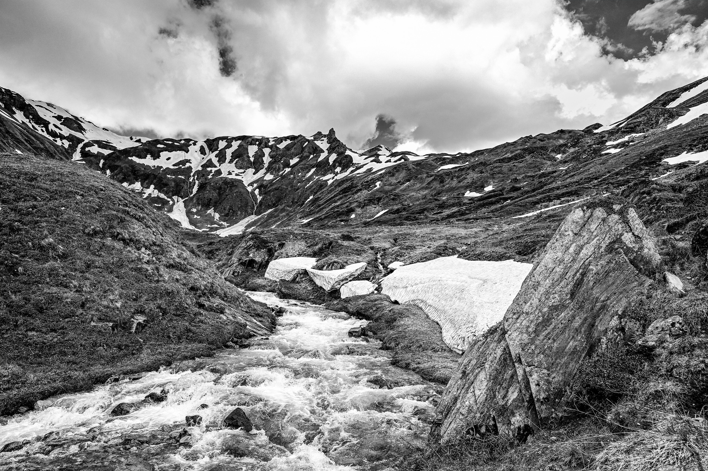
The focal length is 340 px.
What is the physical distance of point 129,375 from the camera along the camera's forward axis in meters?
16.8

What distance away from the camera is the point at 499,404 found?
9.20 meters

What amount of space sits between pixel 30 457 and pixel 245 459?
263 inches

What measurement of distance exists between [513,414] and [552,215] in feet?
190

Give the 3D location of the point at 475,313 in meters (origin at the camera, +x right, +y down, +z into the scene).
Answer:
(7.89, 5.08, 22.11)

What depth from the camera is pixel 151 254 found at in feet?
87.2

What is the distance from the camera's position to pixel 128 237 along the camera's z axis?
26.1m

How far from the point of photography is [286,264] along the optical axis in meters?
50.4

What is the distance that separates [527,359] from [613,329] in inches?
84.9

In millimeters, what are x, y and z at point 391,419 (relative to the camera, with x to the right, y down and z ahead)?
(1484, 7357, 13641)

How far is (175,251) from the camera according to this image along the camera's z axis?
28.9 metres

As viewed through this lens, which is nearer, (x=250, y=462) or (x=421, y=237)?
(x=250, y=462)

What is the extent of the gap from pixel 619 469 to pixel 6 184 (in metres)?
36.1

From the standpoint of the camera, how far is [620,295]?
8805 mm

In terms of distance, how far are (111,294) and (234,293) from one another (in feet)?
32.7

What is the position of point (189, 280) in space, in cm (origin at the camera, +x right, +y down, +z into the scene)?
(-1265, 348, 2630)

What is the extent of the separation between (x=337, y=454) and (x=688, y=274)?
1178 cm

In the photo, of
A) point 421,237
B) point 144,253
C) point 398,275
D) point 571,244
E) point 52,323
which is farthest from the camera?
point 421,237

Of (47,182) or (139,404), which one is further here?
(47,182)

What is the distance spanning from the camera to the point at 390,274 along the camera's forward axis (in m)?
40.4

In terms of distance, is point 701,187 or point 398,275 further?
point 398,275

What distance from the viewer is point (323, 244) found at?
5912 cm

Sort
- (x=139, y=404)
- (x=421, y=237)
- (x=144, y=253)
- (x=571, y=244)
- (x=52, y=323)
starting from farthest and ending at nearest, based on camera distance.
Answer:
1. (x=421, y=237)
2. (x=144, y=253)
3. (x=52, y=323)
4. (x=139, y=404)
5. (x=571, y=244)
